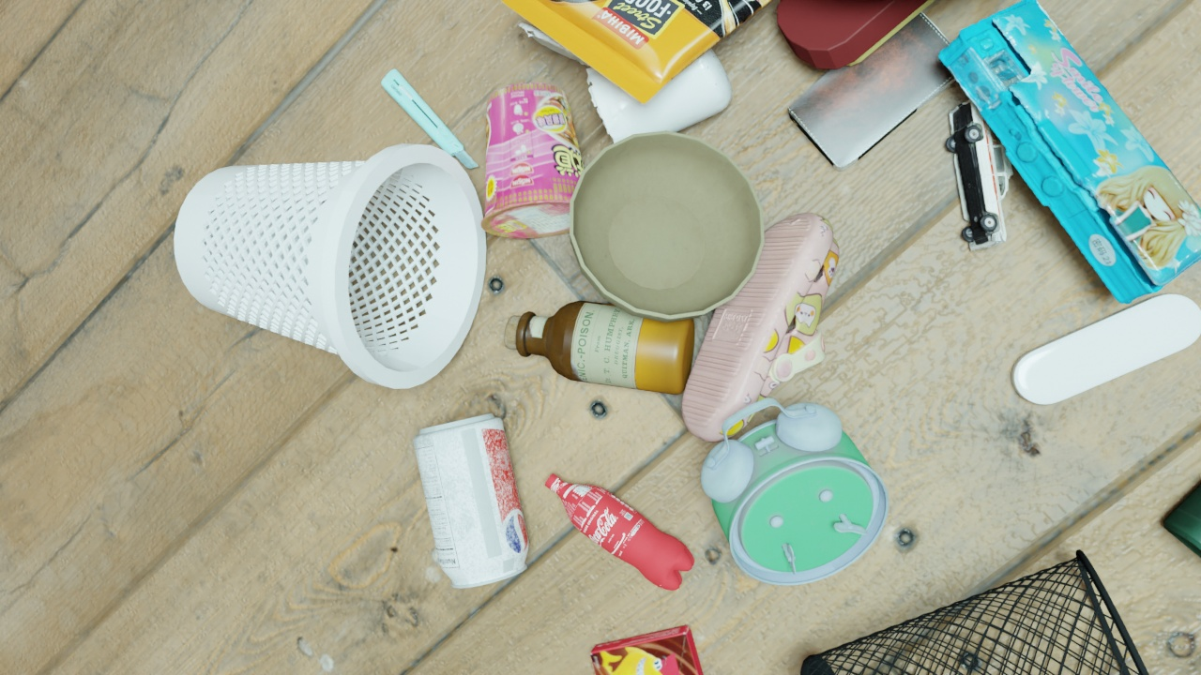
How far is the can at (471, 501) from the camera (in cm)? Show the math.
Edge pixels: (455, 422), (490, 584)
Physical size ≈ 14.3 cm
Size in the image = sqrt((490 - 455)^2 + (584 - 422)^2) = 166 px
Focal length ≈ 860 px
Depth = focal length * physical size / size in the image = 860 * 14.3 / 166 = 74.1 cm
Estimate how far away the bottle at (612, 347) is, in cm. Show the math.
Edge pixels: (507, 328), (692, 359)
Physical size ≈ 15.7 cm
Size in the image = sqrt((692 - 507)^2 + (359 - 328)^2) = 188 px
Depth = focal length * physical size / size in the image = 860 * 15.7 / 188 = 71.8 cm
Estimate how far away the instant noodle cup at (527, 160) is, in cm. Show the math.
Edge pixels: (537, 83), (531, 238)
Physical size ≈ 13.1 cm
Size in the image = sqrt((537 - 531)^2 + (238 - 83)^2) = 155 px
Depth = focal length * physical size / size in the image = 860 * 13.1 / 155 = 72.7 cm
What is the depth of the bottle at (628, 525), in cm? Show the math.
Edge pixels: (549, 475), (688, 571)
Physical size ≈ 14.3 cm
Size in the image = sqrt((688 - 549)^2 + (571 - 475)^2) = 169 px
Depth = focal length * physical size / size in the image = 860 * 14.3 / 169 = 72.8 cm
